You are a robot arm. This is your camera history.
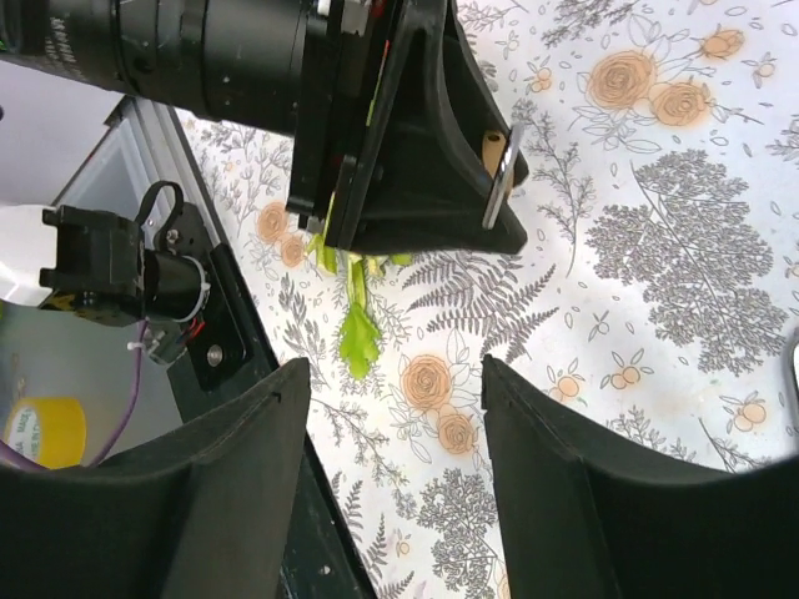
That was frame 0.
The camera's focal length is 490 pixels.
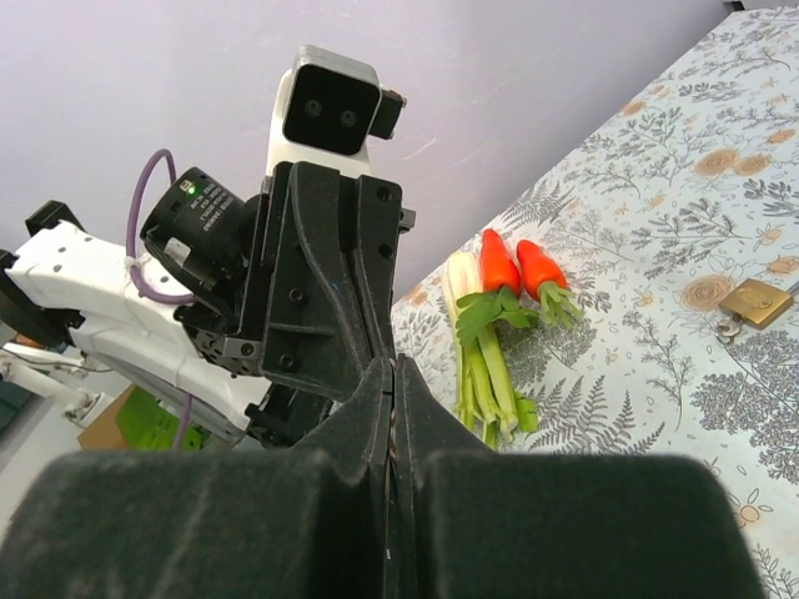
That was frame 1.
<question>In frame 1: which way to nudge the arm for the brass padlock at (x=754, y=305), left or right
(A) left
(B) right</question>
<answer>(B) right</answer>
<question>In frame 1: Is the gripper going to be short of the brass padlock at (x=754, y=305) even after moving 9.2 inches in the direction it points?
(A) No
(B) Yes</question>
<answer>(A) No</answer>
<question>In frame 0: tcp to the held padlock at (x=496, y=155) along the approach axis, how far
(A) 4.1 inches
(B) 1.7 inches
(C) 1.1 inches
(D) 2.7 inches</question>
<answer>(A) 4.1 inches</answer>
